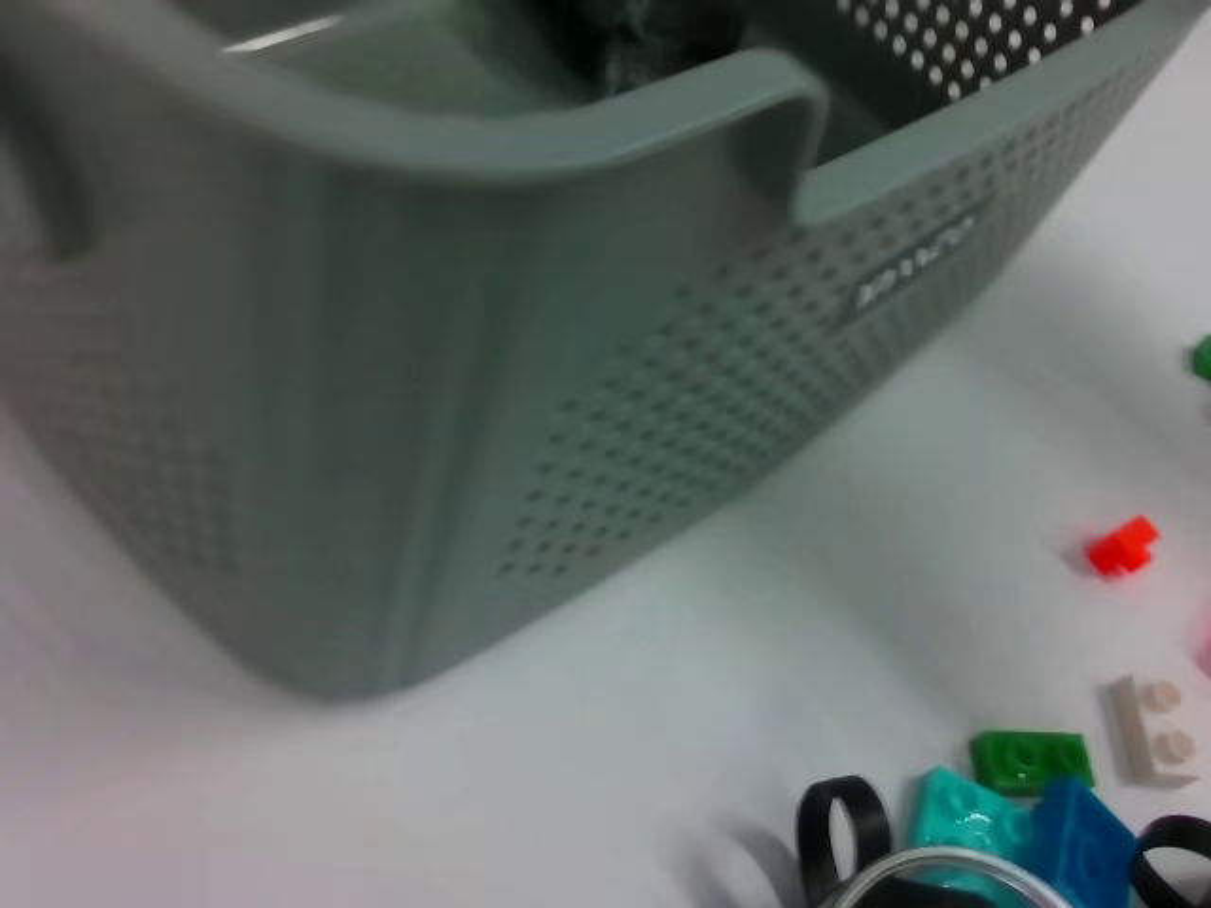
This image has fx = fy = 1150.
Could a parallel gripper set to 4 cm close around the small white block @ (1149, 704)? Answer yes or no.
Yes.

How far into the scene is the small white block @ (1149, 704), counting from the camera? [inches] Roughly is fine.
13 in.

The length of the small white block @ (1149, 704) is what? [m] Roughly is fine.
0.03 m.

